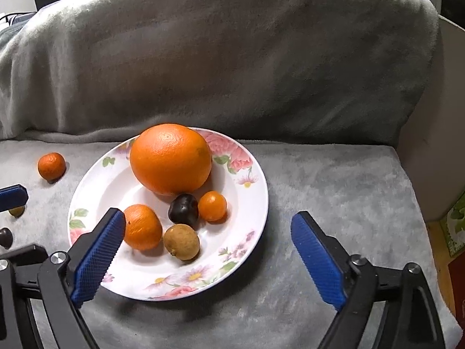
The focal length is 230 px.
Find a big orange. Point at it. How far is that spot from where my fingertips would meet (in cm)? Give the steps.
Where the fingertips would meet: at (208, 212), depth ≈ 12.9 cm
Big orange: at (169, 156), depth ≈ 17.4 cm
Forward = object depth − fingertip depth = 17.4 − 12.9 = 4.5 cm
Right of the fingertips ≈ -3.0 cm
Down from the fingertips ≈ -3.2 cm
Distance = √(forward² + right² + down²) = √(4.5² + (-3.0)² + (-3.2)²) = 6.3 cm
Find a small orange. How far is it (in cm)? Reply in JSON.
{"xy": [143, 233], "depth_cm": 15.6}
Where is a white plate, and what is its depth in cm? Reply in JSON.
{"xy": [151, 275], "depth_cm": 14.1}
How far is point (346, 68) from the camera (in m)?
0.180
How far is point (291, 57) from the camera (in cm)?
18.9
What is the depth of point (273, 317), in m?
0.120
